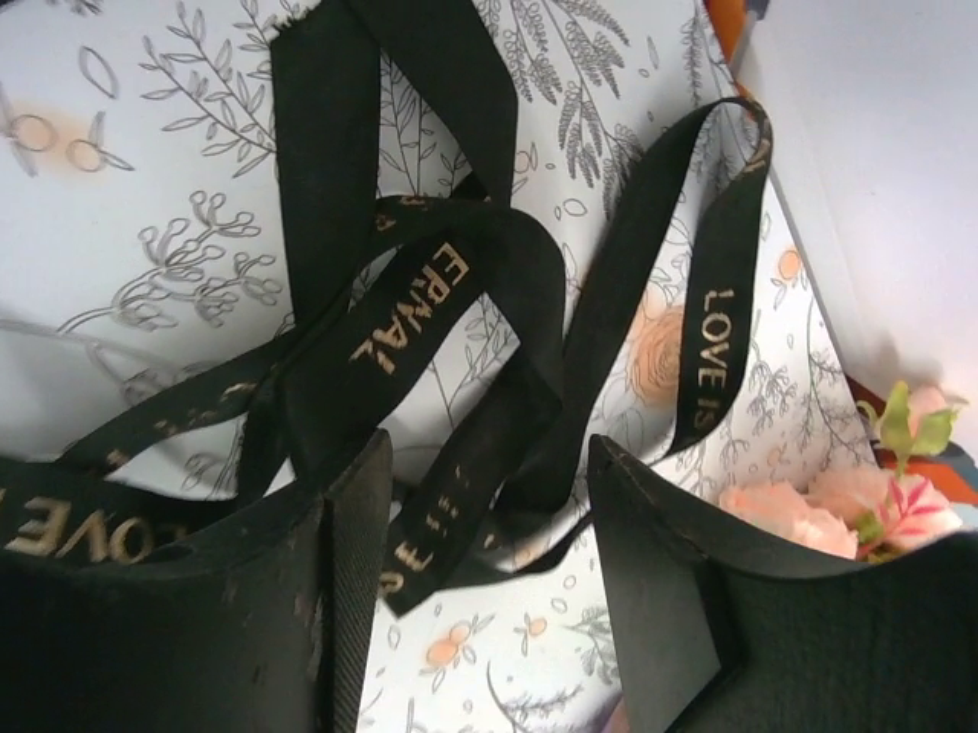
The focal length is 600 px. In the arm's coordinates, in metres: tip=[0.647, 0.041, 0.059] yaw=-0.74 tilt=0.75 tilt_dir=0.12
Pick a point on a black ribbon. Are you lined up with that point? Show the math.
Black ribbon: at (413, 313)
Going straight down, the gripper lands at: (425, 396)
Offset right in the image ~ -0.008 m
Offset up in the image ~ 0.028 m
Image right, in the arm's axes = (cos(yaw), sin(yaw)) = (cos(-0.74), sin(-0.74)) = (0.738, -0.674)
Image up, in the arm's axes = (-sin(yaw), cos(yaw)) = (0.674, 0.738)
Move = offset right * image right + offset up * image up = -0.008 * (0.738, -0.674) + 0.028 * (0.674, 0.738) = (0.013, 0.026) m
New position = tip + move = (0.647, 0.041) + (0.013, 0.026) = (0.660, 0.067) m
Distance to move = sqrt(0.013**2 + 0.026**2) = 0.029 m
Lined up (within 0.02 m)? 0.029 >= 0.02, so no
